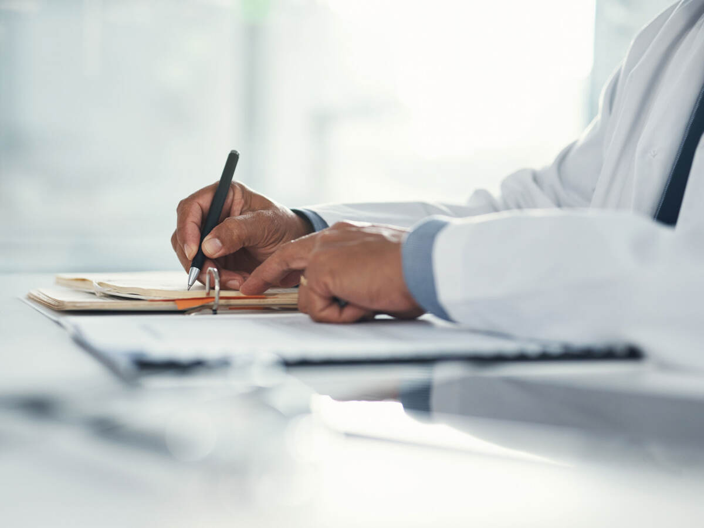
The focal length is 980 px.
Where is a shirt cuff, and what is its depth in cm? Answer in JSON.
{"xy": [423, 264], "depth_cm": 88.4}
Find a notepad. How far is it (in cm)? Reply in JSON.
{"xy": [148, 294], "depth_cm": 107.2}
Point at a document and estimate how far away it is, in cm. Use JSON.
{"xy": [302, 338], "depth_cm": 83.7}
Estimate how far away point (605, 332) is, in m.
0.813
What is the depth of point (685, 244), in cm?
82.1
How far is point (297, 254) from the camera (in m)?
1.035
